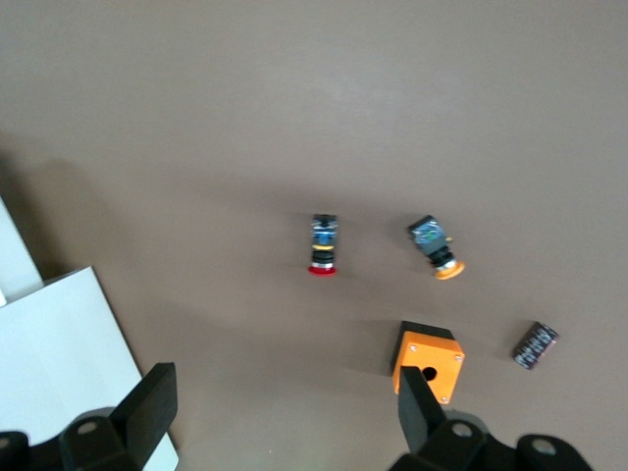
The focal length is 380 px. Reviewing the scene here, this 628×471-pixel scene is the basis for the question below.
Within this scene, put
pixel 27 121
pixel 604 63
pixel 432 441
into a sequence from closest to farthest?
pixel 432 441
pixel 604 63
pixel 27 121

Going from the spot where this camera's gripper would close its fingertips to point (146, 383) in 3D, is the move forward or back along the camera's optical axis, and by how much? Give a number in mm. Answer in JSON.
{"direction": "back", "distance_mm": 32}

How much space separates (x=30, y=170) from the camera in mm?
521

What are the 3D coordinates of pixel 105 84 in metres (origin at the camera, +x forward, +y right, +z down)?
(0.485, -0.272, -0.196)

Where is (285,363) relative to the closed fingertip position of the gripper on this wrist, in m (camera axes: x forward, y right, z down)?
(0.404, -0.036, 0.130)

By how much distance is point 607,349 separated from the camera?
52.6 centimetres

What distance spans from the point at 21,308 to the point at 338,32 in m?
0.485

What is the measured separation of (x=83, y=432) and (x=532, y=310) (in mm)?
551

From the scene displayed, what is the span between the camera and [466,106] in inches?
18.10

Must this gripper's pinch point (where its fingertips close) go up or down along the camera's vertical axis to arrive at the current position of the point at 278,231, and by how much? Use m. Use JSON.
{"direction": "up", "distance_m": 0.068}

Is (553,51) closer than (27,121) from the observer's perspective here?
Yes

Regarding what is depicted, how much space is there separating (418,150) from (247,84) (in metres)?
0.229

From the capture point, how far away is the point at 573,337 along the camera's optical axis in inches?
20.65

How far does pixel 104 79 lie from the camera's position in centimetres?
48.3

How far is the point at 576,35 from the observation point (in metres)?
0.432

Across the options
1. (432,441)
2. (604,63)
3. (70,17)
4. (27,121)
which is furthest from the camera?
(27,121)

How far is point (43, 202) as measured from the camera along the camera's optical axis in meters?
0.531

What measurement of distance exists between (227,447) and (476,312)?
449 millimetres

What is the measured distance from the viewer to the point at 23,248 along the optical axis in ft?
1.522

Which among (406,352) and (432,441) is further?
(406,352)

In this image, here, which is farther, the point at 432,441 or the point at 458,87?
the point at 458,87

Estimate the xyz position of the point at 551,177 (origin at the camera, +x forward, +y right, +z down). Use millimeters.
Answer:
(473, 296, -75)

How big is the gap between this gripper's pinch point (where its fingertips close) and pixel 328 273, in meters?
0.335

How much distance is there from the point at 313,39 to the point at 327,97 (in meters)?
0.068

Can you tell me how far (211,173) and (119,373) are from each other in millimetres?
321

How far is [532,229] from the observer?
1.612 feet

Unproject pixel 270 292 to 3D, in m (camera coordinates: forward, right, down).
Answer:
(0.540, -0.065, 0.079)
